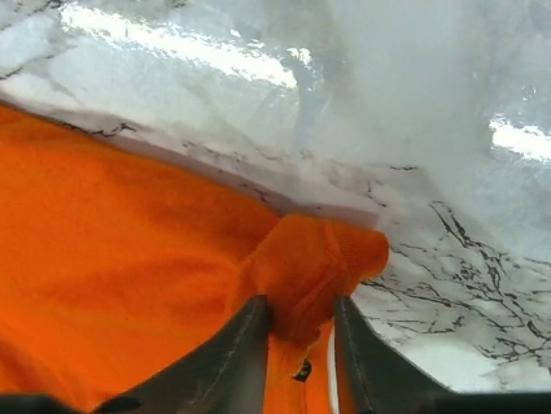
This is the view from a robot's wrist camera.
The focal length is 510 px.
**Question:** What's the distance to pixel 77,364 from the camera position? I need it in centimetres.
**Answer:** around 23.2 centimetres

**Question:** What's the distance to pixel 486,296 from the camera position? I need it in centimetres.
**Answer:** around 17.4 centimetres

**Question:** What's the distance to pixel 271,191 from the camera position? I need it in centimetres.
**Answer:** around 17.8 centimetres

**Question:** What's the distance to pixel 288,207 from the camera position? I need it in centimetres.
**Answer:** around 17.9 centimetres

